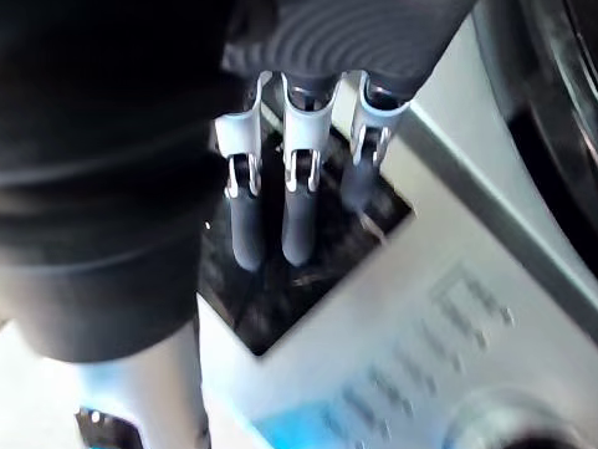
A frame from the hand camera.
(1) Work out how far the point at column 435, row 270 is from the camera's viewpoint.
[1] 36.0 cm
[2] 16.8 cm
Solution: [2]
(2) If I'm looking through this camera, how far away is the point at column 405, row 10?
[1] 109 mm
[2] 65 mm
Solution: [2]
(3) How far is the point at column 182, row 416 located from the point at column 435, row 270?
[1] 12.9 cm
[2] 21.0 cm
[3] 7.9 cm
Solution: [1]
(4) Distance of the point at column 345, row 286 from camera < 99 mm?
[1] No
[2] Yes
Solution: [1]
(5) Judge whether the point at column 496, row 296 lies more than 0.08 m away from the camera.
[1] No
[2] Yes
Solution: [2]
